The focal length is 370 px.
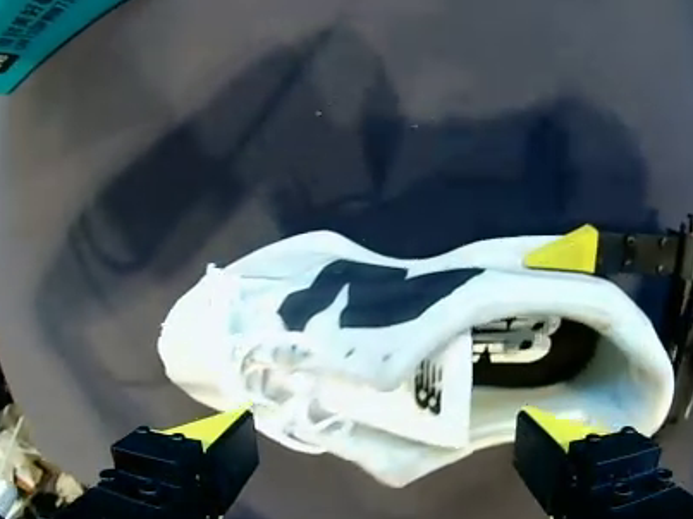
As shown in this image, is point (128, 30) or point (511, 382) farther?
point (128, 30)

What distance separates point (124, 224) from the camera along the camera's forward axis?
0.27m

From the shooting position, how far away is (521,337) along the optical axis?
0.18m

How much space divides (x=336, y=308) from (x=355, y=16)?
0.18 meters

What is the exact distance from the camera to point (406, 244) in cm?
21.9

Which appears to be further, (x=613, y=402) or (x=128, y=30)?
(x=128, y=30)

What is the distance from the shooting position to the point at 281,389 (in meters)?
0.16

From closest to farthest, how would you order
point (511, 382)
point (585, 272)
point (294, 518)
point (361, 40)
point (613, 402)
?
point (613, 402), point (585, 272), point (511, 382), point (361, 40), point (294, 518)

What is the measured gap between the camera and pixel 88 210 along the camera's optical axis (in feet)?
0.93

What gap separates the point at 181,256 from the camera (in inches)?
10.29

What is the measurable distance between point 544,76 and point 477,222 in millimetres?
104

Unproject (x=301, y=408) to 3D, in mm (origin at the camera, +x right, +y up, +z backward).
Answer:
(-21, -65, -150)

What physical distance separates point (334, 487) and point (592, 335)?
0.794 ft

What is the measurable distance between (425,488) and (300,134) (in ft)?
0.94

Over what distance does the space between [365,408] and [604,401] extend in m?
0.11

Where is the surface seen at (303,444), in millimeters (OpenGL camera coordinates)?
(-21, -81, -146)

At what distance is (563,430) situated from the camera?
77 mm

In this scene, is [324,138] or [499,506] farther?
[499,506]

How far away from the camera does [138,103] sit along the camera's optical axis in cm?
24.8

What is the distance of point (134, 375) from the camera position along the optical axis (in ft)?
1.01

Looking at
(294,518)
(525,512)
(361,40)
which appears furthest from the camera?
(294,518)

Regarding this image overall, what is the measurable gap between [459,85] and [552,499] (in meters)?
0.21

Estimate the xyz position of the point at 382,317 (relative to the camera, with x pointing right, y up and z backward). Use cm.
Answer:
(1.4, -2.3, -14.4)
